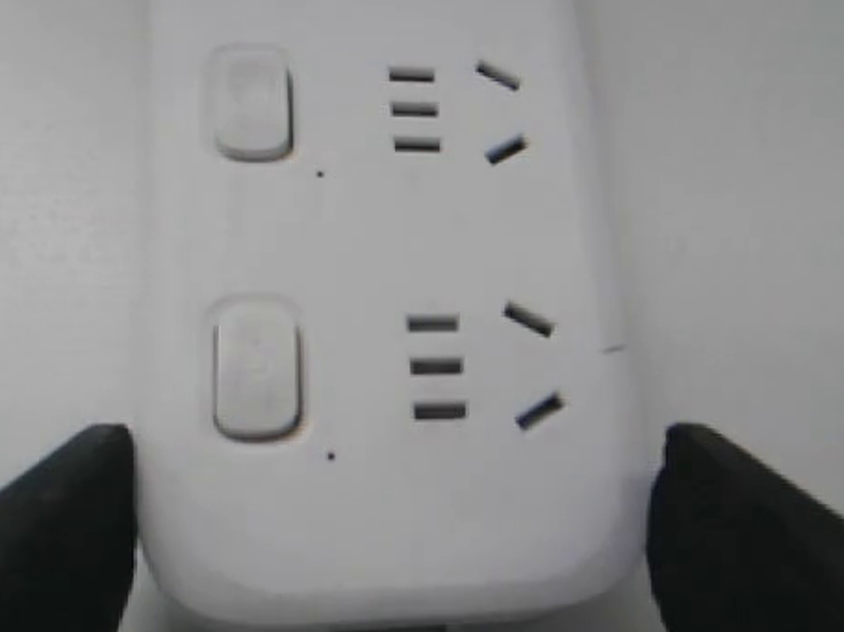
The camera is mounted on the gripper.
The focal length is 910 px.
How long is it, the switch at (258,369)?
A) 0.9 cm
B) 0.4 cm
C) 0.2 cm
D) 1.9 cm
D) 1.9 cm
How wide should I open the fingers to get around the switch at (258,369)?
1.2 cm.
i need the depth for the switch at (258,369)
A) 12.4 cm
B) 23.3 cm
A) 12.4 cm
